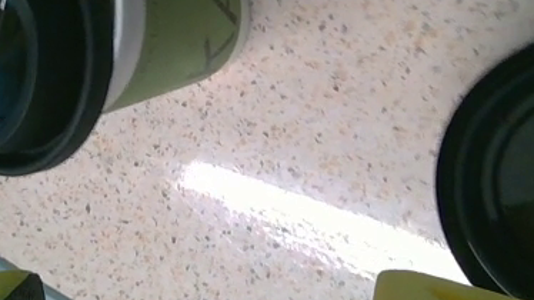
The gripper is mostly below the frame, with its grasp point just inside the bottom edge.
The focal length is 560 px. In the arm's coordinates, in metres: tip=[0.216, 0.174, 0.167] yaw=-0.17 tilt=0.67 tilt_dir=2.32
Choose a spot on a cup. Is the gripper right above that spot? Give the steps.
Cup: pixel (173, 35)
Going straight down, the gripper lands at: (411, 148)
Error right in the picture ≈ -0.066 m
Error up in the picture ≈ 0.046 m
Picture right, in the arm's axes = (cos(yaw), sin(yaw)) = (cos(-0.17), sin(-0.17)) = (0.986, -0.169)
Picture up, in the arm's axes = (-sin(yaw), cos(yaw)) = (0.169, 0.986)
Move = error right × picture right + error up × picture up = -0.066 × (0.986, -0.169) + 0.046 × (0.169, 0.986) = (-0.057, 0.057) m
Target = tip + move = (0.216, 0.174) + (-0.057, 0.057) = (0.159, 0.231) m
Distance to move = √((-0.057)² + 0.057²) = 0.081 m
Lined up (within 0.02 m)? 0.081 ≥ 0.02, so no
